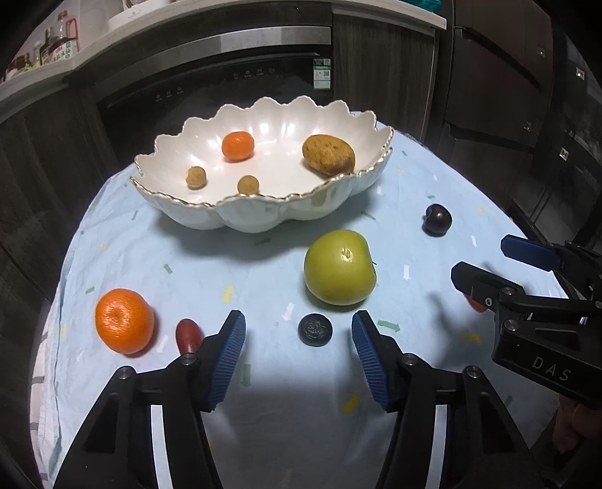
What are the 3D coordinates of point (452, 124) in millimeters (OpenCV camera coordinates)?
(453, -386, 484)

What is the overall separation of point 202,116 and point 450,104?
67.3cm

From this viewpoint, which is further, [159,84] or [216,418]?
[159,84]

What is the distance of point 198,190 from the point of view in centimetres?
24.5

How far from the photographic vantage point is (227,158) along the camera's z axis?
0.946 feet

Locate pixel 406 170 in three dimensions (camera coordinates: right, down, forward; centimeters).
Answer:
(14.2, -11.3, 26.6)

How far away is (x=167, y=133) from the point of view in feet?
1.449

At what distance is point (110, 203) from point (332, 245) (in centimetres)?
33.3

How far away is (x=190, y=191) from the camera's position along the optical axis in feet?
0.794

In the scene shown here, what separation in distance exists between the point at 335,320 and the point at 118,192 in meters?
0.362

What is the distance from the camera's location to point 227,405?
4.37 inches

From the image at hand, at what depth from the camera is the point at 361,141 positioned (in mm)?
246

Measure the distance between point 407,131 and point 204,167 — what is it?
0.614 m

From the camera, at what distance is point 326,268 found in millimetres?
129

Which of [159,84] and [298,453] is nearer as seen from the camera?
[298,453]

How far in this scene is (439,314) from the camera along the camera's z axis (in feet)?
0.461

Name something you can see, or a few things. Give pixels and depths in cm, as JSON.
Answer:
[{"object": "brown oval fruit", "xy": [328, 154], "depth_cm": 22.5}, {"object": "white scalloped bowl", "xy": [263, 216], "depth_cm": 14.8}, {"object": "small red tomato", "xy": [188, 336], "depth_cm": 12.8}, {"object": "pale blue cloth", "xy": [233, 263], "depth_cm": 18.3}, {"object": "smaller mandarin", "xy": [238, 146], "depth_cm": 26.5}, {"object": "dark blueberry", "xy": [315, 330], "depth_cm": 13.4}]

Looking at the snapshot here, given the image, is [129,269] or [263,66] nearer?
[129,269]
